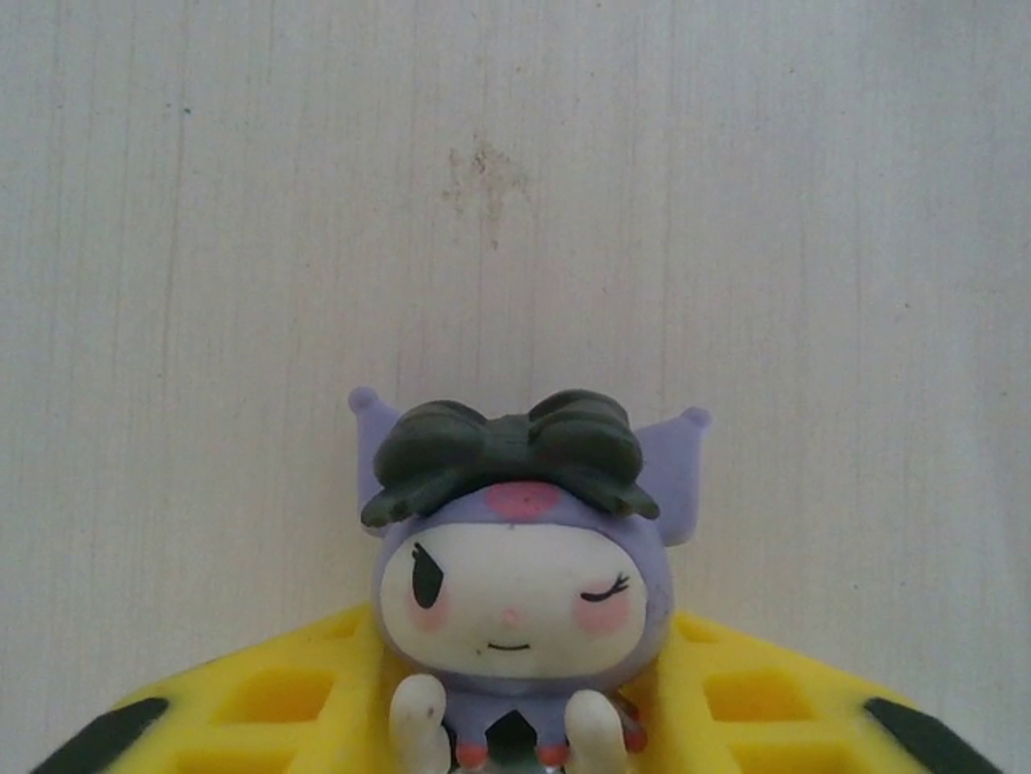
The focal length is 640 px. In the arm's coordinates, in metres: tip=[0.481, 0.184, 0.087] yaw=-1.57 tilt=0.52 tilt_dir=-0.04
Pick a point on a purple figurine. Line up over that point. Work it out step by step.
Purple figurine: pixel (519, 565)
Spot straight below the gripper: (519, 637)
Gap right in the picture ~ 0.000 m
Gap up in the picture ~ 0.016 m
Picture right, in the arm's axes = (cos(yaw), sin(yaw)) = (cos(-1.57), sin(-1.57)) = (0.001, -1.000)
Picture up, in the arm's axes = (-sin(yaw), cos(yaw)) = (1.000, 0.001)
Move = gap right * picture right + gap up * picture up = 0.000 * (0.001, -1.000) + 0.016 * (1.000, 0.001) = (0.016, 0.000) m
Goal = tip + move = (0.481, 0.184) + (0.016, 0.000) = (0.497, 0.184) m
Distance to move = sqrt(0.016**2 + 0.000**2) = 0.016 m
Lined up before moving (within 0.02 m)? 0.016 < 0.02, so yes
